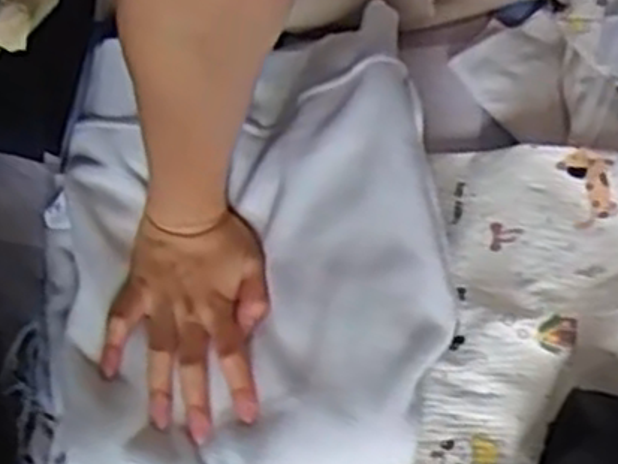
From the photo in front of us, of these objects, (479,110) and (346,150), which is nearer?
(346,150)

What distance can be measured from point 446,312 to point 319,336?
7.6cm

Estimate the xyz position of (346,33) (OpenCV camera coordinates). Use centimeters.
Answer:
(2.3, -12.6, 64.4)

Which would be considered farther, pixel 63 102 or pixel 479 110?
pixel 479 110

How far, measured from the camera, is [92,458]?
0.568 m

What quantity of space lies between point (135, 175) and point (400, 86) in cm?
17.7

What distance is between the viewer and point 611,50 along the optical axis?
630 millimetres

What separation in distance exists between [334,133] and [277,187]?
0.052 metres

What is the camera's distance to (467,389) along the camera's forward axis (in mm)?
615

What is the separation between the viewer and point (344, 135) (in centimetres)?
60.3

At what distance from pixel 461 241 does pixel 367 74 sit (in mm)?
125

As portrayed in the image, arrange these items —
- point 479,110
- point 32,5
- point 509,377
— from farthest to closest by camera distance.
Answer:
point 479,110 > point 509,377 > point 32,5

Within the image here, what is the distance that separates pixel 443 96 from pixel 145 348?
0.265 meters

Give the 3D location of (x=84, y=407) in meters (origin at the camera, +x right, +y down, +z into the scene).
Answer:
(-0.136, 0.107, 0.587)

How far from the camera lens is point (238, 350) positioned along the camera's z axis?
607 millimetres

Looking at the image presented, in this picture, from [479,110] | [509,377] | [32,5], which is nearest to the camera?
[32,5]

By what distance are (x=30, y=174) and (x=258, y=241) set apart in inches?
6.29

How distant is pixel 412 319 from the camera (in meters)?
0.576

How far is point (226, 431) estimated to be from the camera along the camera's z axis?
23.60 inches

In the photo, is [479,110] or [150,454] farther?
[479,110]

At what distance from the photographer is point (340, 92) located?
617 millimetres

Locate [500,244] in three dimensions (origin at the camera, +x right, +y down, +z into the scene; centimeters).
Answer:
(11.9, 0.8, 63.3)

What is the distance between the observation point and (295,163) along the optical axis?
0.617 metres
